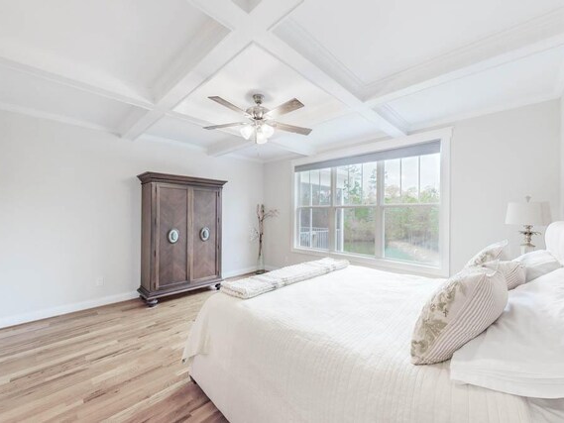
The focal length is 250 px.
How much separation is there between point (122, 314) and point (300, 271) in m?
2.43

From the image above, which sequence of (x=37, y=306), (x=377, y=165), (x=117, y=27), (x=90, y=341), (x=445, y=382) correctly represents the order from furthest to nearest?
(x=377, y=165)
(x=37, y=306)
(x=90, y=341)
(x=117, y=27)
(x=445, y=382)

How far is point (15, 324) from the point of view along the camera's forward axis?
2856 millimetres

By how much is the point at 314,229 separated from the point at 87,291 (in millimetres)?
3662

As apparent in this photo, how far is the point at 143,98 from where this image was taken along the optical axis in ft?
8.11

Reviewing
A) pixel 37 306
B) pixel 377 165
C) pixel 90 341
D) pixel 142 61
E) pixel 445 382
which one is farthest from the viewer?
pixel 377 165

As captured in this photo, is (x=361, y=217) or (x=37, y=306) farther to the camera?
(x=361, y=217)

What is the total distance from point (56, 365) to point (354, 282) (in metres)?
2.63

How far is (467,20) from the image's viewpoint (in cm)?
164

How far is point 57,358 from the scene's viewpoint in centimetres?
224

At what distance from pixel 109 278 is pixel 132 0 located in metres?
3.38

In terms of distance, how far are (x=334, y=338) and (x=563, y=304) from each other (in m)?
0.91

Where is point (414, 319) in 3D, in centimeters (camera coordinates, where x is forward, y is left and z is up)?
(144, -75, -61)

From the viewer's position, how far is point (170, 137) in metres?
3.98

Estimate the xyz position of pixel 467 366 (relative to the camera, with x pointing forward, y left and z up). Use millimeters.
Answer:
(875, -638, -532)

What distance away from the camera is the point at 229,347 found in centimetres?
156

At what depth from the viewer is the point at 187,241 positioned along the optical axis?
381 cm

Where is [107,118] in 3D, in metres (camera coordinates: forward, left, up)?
(3.22, 2.23, 1.19)

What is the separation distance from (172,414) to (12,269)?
2759 mm

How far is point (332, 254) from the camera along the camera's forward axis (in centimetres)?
455

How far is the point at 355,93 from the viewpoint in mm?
2398

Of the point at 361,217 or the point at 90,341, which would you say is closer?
the point at 90,341
